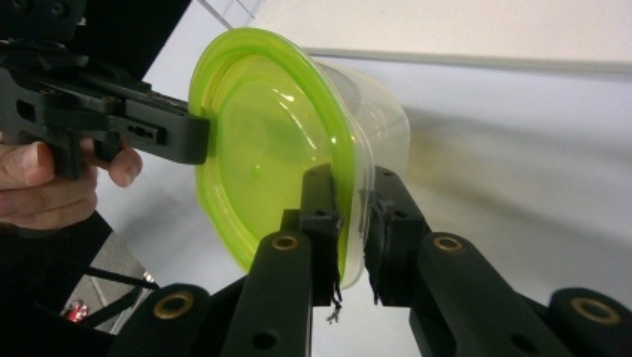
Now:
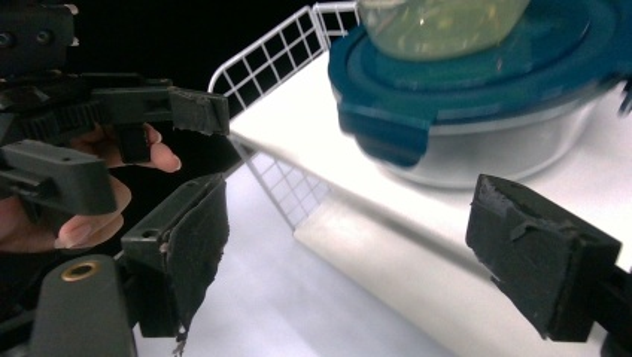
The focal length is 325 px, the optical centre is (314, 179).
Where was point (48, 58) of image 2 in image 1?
moved
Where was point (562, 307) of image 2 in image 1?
on the gripper
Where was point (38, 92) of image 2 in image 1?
moved
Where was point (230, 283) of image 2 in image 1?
hidden
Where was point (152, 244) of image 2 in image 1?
on the gripper
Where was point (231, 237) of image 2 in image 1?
[183, 85]
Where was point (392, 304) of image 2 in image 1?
[367, 47]
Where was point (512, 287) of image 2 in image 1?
on the gripper
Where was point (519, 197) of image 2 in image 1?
on the gripper
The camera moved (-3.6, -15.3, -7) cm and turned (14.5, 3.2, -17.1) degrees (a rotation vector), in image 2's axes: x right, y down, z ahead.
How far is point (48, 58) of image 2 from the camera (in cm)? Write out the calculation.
In image 1: it moved, so can't triangulate
Estimated depth ≈ 17.4 cm
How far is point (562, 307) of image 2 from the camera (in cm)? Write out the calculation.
In image 1: it moves with the camera, so can't triangulate
Estimated depth ≈ 6.7 cm
